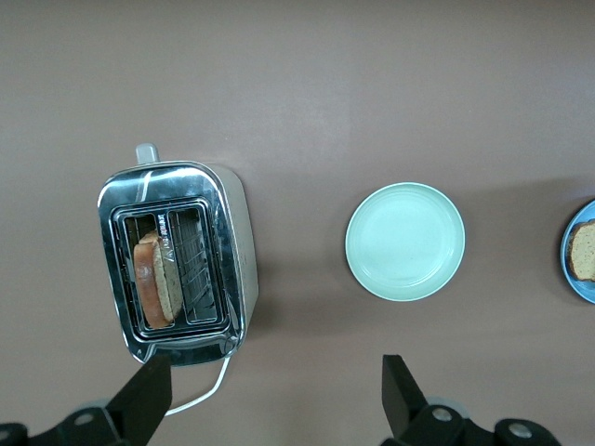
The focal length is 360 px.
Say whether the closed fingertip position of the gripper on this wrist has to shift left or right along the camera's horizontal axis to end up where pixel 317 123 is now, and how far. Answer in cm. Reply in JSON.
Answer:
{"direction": "right", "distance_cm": 3.8}

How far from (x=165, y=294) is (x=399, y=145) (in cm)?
41.9

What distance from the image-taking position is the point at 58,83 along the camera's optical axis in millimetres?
564

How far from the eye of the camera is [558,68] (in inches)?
22.73

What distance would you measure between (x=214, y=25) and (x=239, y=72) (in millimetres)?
80

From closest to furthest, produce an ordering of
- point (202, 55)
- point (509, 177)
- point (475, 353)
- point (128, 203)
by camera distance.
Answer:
point (128, 203)
point (202, 55)
point (509, 177)
point (475, 353)

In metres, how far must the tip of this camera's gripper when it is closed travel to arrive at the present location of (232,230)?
0.28

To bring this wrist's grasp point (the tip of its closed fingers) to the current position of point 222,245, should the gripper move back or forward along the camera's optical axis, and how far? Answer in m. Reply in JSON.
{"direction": "forward", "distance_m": 0.258}

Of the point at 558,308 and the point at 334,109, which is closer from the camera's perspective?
the point at 334,109

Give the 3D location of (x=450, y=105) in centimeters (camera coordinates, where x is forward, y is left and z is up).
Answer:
(58.1, -24.3, 19.7)

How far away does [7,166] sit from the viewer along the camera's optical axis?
58.0 centimetres

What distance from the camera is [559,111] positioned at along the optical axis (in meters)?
0.59

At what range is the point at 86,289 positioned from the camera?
1.999 feet

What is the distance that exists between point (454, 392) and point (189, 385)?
18.78 inches

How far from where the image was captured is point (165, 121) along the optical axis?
1.888ft

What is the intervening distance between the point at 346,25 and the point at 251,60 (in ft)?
0.52

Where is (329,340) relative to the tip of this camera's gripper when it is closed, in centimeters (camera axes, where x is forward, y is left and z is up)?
(46.6, -6.1, -13.7)

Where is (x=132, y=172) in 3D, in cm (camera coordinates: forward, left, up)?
(40.9, 19.1, 6.2)

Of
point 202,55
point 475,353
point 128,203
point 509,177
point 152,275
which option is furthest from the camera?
point 475,353

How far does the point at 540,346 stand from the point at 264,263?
515 millimetres

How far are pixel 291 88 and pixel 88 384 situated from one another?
618mm

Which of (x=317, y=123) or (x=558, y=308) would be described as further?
(x=558, y=308)

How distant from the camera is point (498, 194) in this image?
0.60 m

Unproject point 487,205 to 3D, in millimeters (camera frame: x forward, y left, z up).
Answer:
(605, -316, 36)

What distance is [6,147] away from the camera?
57.6cm

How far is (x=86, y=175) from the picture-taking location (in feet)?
1.92
